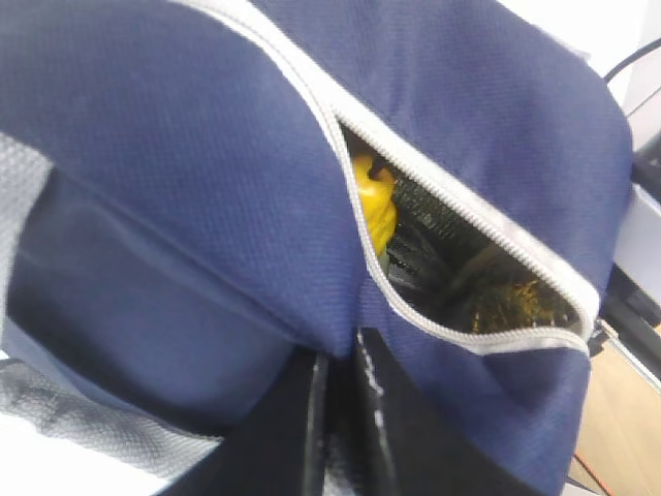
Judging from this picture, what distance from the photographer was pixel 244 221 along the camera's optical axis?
91 millimetres

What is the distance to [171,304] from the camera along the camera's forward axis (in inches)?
4.12

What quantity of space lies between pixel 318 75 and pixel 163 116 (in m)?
0.035

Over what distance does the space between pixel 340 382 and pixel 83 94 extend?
0.072 m

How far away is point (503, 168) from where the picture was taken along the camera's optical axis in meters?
0.122

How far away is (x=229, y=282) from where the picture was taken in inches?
3.58

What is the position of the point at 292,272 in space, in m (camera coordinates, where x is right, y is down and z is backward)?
(-0.007, 0.007, -0.093)

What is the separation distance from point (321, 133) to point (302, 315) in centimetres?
3.7

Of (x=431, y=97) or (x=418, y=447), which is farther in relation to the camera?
(x=431, y=97)

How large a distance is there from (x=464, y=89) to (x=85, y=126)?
3.24 inches

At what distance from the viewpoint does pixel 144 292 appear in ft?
0.343

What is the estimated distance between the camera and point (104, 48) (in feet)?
0.297

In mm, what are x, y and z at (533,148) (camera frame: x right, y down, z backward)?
(49, -20, -122)

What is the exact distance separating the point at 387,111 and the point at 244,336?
0.058 metres

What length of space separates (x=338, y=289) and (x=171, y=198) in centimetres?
3.5

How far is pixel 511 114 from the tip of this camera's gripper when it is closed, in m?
0.075

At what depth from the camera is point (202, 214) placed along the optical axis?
0.293ft

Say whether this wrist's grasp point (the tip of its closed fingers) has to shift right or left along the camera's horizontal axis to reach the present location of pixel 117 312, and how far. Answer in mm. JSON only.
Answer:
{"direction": "left", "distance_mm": 48}

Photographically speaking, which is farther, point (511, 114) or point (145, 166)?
point (511, 114)

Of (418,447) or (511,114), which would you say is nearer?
(418,447)

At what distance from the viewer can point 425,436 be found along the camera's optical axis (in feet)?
0.244

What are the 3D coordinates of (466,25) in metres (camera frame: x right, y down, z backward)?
(0.033, -0.050, -0.123)

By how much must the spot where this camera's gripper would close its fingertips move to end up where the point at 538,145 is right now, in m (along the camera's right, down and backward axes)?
(0.047, -0.056, -0.002)

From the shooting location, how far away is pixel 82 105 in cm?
8.8
